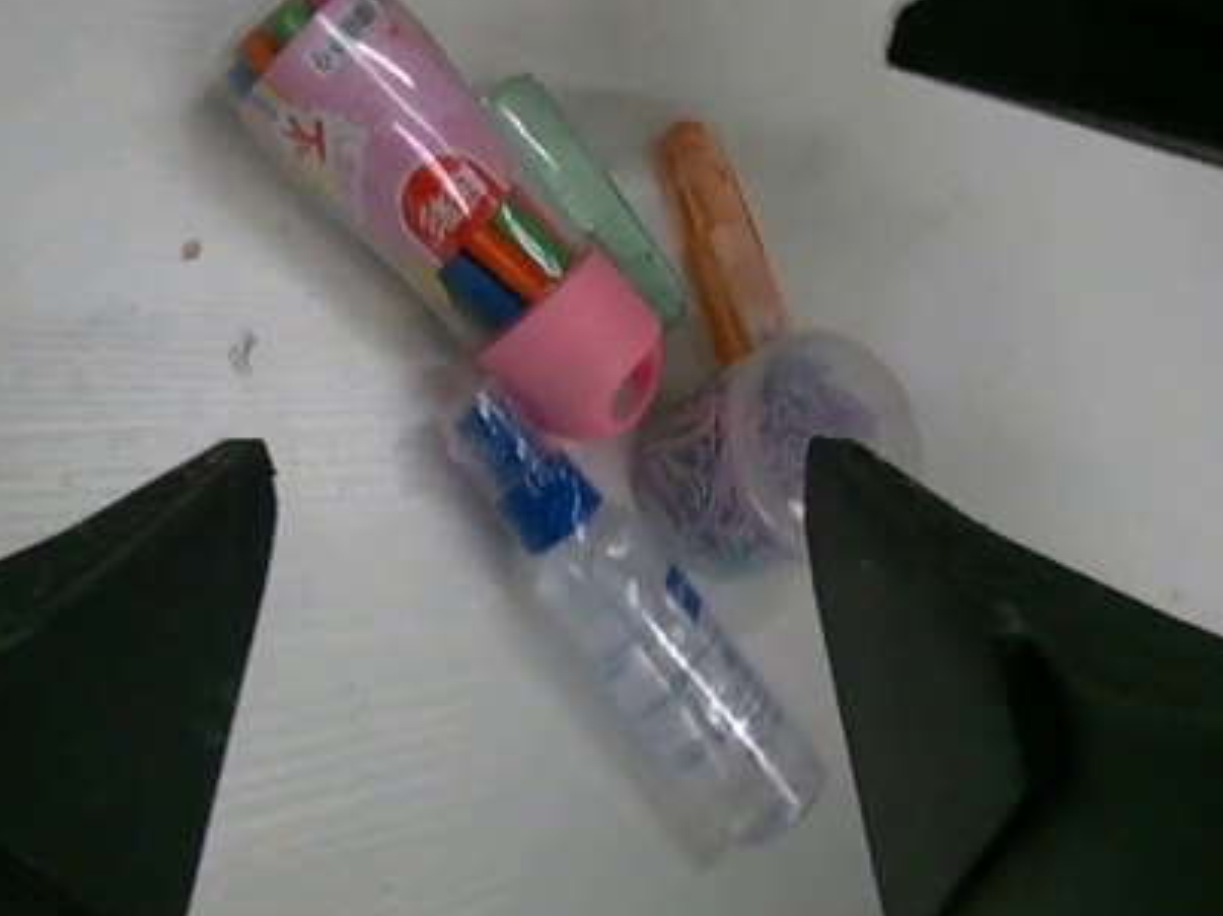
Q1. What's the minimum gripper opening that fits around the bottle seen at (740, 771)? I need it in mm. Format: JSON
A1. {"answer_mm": 33}

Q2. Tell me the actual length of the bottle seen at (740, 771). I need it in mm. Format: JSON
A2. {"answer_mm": 131}

